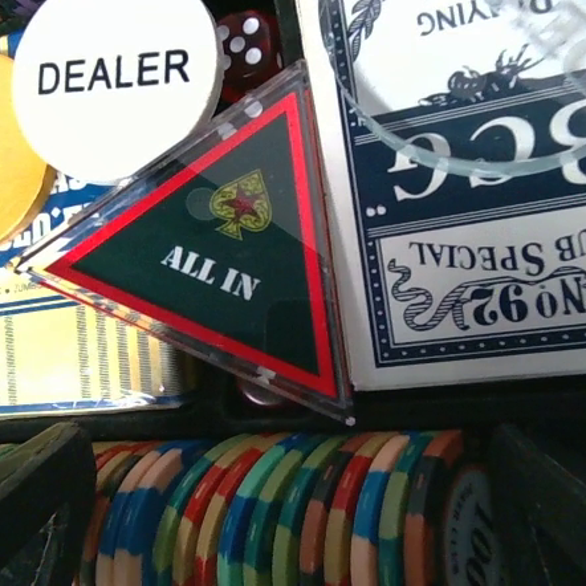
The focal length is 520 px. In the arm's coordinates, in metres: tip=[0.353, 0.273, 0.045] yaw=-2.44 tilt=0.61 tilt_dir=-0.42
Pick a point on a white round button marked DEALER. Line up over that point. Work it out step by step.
White round button marked DEALER: at (117, 76)
Going straight down, the gripper lands at: (289, 454)
Error right in the picture ≈ -0.035 m
Error up in the picture ≈ 0.074 m
Picture right, in the arm's axes = (cos(yaw), sin(yaw)) = (cos(-2.44), sin(-2.44)) = (-0.764, -0.645)
Picture up, in the arm's axes = (-sin(yaw), cos(yaw)) = (0.645, -0.764)
Move = error right · picture right + error up · picture up = -0.035 · (-0.764, -0.645) + 0.074 · (0.645, -0.764) = (0.074, -0.034) m
New position = tip + move = (0.353, 0.273) + (0.074, -0.034) = (0.427, 0.239) m
Distance to move = √(0.074² + (-0.034)²) = 0.081 m
Already lined up (within 0.02 m)? 0.081 ≥ 0.02, so no
